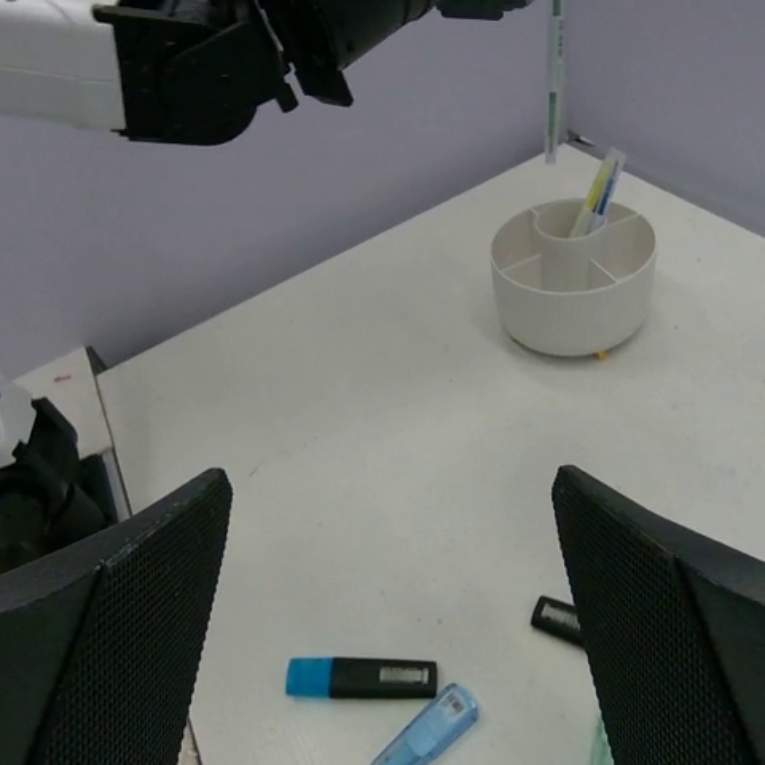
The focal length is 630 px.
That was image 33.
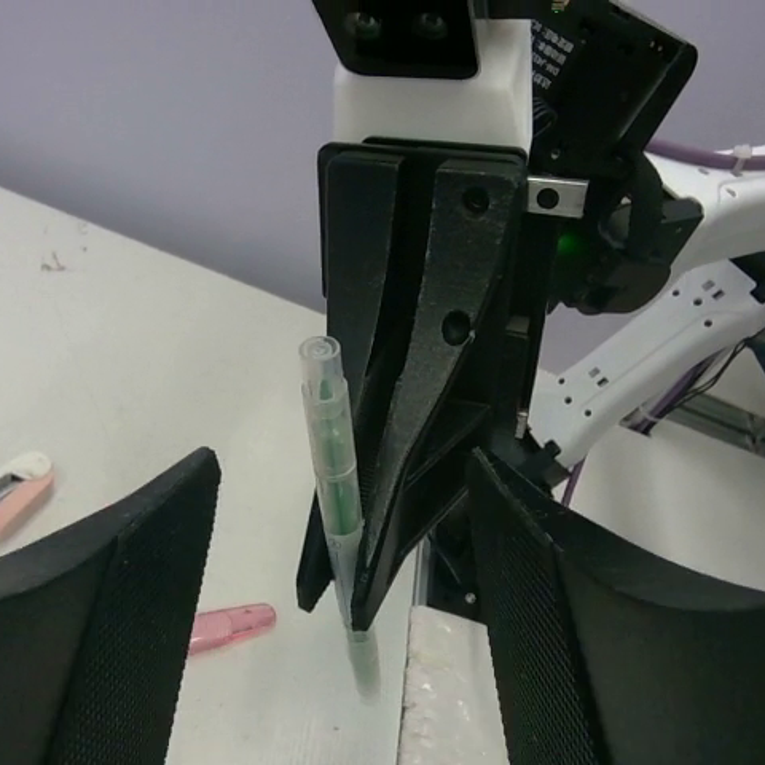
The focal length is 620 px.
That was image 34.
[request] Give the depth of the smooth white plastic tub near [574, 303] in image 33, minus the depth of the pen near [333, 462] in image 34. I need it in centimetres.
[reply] 39.0cm
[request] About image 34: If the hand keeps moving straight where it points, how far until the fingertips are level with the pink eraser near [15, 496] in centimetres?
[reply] 16.3cm
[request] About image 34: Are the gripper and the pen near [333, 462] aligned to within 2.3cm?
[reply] yep
